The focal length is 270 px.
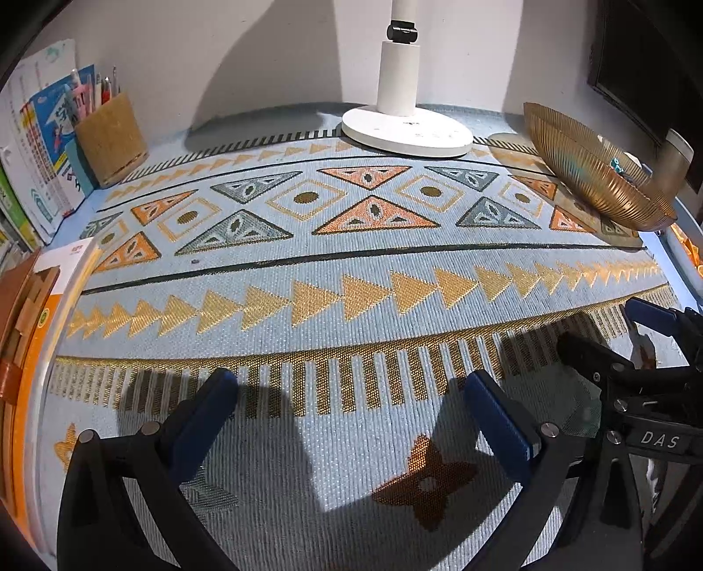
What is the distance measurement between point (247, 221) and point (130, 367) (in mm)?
125

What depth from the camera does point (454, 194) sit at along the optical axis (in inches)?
7.90

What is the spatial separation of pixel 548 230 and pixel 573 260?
35 mm

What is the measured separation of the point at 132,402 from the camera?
9.9 cm

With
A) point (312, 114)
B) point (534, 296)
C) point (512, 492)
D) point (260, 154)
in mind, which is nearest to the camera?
point (512, 492)

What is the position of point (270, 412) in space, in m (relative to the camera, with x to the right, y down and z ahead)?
(-0.033, 0.051, 0.104)

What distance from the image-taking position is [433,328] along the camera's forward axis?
129mm

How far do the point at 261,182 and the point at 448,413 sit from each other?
21.7cm

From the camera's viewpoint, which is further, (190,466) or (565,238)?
(565,238)

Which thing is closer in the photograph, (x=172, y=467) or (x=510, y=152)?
(x=172, y=467)

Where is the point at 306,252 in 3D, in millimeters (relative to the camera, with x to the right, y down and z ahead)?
(-25, -24, 159)

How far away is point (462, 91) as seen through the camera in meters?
0.31

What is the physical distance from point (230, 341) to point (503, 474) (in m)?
0.14

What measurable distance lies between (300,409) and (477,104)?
47.7cm

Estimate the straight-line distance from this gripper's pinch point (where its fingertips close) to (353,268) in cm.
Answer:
5.3

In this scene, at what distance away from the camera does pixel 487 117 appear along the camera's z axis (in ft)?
1.09

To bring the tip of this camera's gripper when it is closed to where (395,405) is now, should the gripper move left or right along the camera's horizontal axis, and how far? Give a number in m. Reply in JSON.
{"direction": "right", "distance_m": 0.020}

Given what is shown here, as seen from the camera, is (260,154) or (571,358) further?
(260,154)

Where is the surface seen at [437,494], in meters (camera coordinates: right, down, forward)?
(0.036, 0.081, 0.082)

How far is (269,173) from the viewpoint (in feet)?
0.72

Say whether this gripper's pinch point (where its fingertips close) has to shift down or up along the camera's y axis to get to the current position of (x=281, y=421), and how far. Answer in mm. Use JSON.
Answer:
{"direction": "down", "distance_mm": 19}

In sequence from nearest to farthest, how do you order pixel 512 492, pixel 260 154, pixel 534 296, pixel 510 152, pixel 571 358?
pixel 512 492 < pixel 571 358 < pixel 534 296 < pixel 260 154 < pixel 510 152

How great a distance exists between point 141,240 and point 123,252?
0.066 feet

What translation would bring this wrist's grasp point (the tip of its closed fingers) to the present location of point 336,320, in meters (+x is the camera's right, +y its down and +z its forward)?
(-0.006, -0.021, 0.001)

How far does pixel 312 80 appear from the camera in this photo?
0.29m

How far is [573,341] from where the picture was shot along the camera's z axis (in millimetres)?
105

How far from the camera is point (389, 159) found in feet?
0.77
